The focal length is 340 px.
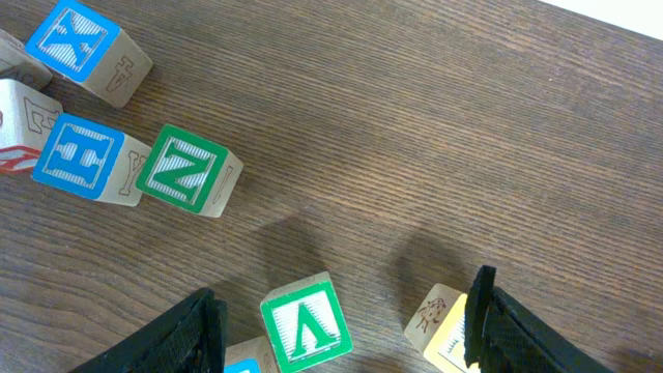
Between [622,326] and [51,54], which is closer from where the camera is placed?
[51,54]

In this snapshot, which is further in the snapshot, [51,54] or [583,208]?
[583,208]

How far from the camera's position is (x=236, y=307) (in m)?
0.162

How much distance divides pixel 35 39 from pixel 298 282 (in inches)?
6.09

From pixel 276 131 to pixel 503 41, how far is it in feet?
0.449

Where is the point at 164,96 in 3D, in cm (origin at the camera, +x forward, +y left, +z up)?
(17.5, 8.6, 4.6)

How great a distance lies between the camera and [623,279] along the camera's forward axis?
0.565ft

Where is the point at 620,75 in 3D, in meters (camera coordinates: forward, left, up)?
(0.187, -0.164, 0.062)

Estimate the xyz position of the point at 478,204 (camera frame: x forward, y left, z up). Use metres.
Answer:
(0.174, -0.078, -0.010)

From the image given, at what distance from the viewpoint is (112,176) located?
0.457 feet

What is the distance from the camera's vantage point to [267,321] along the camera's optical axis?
13.3cm

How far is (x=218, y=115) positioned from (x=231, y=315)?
10.1 centimetres

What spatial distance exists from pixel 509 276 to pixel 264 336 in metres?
0.125

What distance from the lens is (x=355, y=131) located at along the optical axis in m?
0.177

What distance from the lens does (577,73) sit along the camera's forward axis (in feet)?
0.612

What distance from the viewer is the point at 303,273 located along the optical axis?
0.166 metres

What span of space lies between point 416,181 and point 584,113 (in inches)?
4.06

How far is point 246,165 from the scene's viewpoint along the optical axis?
172 mm

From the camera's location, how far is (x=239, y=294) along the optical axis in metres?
0.163

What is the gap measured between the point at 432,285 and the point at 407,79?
0.357 ft

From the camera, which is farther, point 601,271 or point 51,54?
point 601,271
